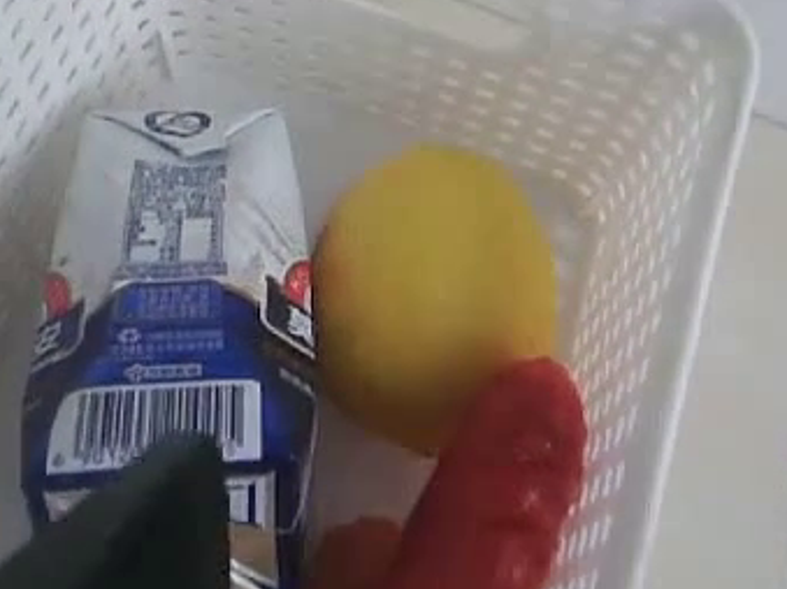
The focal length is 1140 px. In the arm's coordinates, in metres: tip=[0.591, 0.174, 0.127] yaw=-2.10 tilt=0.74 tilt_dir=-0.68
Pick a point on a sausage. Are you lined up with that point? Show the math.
Sausage: pixel (442, 580)
Where the gripper would land, going straight down: (430, 574)
Gap right in the picture: about 0.002 m
Gap up in the picture: about -0.001 m
Picture right, in the arm's axes = (cos(yaw), sin(yaw)) = (cos(-2.10), sin(-2.10)) = (-0.505, -0.863)
Picture up, in the arm's axes = (-sin(yaw), cos(yaw)) = (0.863, -0.505)
Move = gap right * picture right + gap up * picture up = 0.002 * (-0.505, -0.863) + (-0.001) * (0.863, -0.505) = (-0.002, -0.001) m
New position = tip + move = (0.591, 0.174) + (-0.002, -0.001) = (0.589, 0.173) m
Length of the move = sqrt((-0.002)^2 + (-0.001)^2) = 0.002 m
Lined up (within 0.02 m)? 0.002 < 0.02, so yes
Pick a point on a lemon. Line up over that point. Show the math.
Lemon: pixel (435, 293)
Where the gripper would land, going straight down: (430, 574)
Gap right in the picture: about -0.001 m
Gap up in the picture: about 0.056 m
Picture right, in the arm's axes = (cos(yaw), sin(yaw)) = (cos(-2.10), sin(-2.10)) = (-0.505, -0.863)
Picture up, in the arm's axes = (-sin(yaw), cos(yaw)) = (0.863, -0.505)
Move = gap right * picture right + gap up * picture up = -0.001 * (-0.505, -0.863) + 0.056 * (0.863, -0.505) = (0.049, -0.027) m
New position = tip + move = (0.591, 0.174) + (0.049, -0.027) = (0.640, 0.147) m
Length of the move = sqrt(0.049^2 + (-0.027)^2) = 0.056 m
Lined up before the move (within 0.02 m)? 0.056 >= 0.02, so no
